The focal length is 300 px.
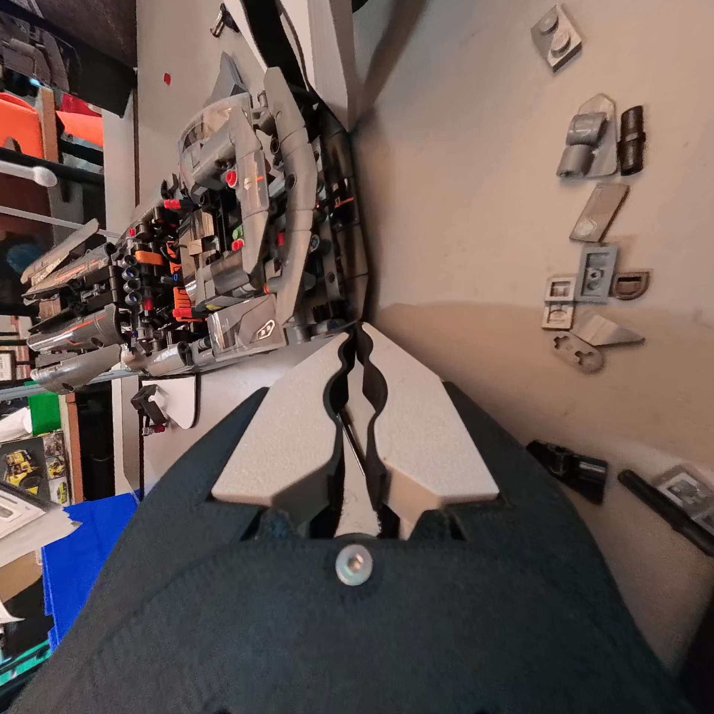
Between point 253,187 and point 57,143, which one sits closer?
point 253,187

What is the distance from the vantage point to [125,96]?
0.355 meters

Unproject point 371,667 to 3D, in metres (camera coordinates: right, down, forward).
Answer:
(0.002, 0.041, 0.039)

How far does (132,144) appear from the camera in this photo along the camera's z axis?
1.190ft

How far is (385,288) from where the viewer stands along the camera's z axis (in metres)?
0.142

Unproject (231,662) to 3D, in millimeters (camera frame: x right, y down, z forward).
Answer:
(-17, 40, 40)

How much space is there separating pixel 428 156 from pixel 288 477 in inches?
5.17

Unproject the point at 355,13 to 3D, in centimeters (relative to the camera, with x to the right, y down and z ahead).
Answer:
(-0.1, -16.3, 14.2)

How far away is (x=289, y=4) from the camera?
105mm

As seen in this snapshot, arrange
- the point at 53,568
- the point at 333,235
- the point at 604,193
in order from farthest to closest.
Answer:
the point at 53,568 > the point at 333,235 > the point at 604,193

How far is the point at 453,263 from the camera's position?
120 millimetres

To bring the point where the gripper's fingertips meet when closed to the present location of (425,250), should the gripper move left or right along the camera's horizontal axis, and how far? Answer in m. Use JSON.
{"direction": "right", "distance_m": 0.029}

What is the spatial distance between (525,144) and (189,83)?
0.301 m

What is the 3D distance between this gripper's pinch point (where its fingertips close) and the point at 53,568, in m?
0.488

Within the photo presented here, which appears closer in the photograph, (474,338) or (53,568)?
(474,338)

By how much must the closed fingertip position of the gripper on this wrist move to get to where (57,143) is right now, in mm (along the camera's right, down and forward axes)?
(-1124, -785, 971)

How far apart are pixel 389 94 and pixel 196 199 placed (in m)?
0.107

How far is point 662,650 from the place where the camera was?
0.286 feet

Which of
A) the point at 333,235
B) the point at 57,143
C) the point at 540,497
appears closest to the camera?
the point at 540,497

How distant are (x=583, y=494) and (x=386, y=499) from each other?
0.225 feet

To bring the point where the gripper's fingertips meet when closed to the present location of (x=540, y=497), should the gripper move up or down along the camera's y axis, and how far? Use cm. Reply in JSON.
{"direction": "down", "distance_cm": 4.5}

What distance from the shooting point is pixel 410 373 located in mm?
100

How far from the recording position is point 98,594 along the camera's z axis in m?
0.049

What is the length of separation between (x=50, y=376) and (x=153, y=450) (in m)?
0.206

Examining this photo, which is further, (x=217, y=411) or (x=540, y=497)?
(x=217, y=411)

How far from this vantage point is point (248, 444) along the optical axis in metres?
0.075

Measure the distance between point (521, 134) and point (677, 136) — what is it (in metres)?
0.041
